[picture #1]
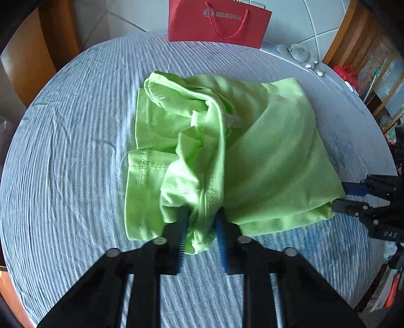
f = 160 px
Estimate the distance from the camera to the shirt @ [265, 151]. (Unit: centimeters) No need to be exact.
13 centimeters
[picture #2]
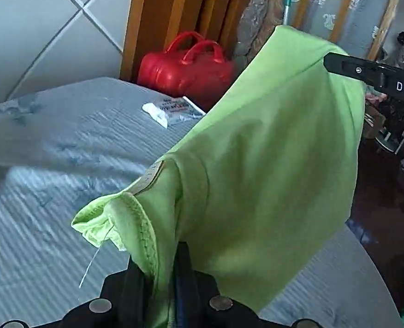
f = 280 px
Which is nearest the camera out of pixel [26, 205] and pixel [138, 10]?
pixel [26, 205]
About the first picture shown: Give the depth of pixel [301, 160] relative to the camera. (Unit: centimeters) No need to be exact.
14 centimeters
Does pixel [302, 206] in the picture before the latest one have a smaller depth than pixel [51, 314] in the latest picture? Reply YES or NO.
YES
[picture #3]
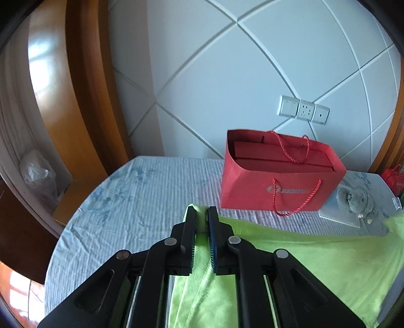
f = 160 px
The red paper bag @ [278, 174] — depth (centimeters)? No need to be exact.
23 centimeters
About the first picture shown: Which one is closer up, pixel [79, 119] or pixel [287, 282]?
pixel [287, 282]
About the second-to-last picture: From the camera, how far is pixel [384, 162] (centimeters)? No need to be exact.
329 centimeters
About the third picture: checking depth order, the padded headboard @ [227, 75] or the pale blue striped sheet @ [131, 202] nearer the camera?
the pale blue striped sheet
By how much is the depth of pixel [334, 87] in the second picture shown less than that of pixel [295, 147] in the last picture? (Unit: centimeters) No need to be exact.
13 centimeters
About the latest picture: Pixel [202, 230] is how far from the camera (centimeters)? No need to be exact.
10 centimeters
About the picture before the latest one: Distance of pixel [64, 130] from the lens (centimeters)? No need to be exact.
45 centimeters
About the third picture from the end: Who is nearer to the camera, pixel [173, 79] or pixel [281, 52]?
pixel [173, 79]
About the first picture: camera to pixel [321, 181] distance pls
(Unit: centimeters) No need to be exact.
13 centimeters
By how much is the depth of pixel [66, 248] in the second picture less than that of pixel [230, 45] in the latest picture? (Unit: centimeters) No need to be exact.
8 centimeters
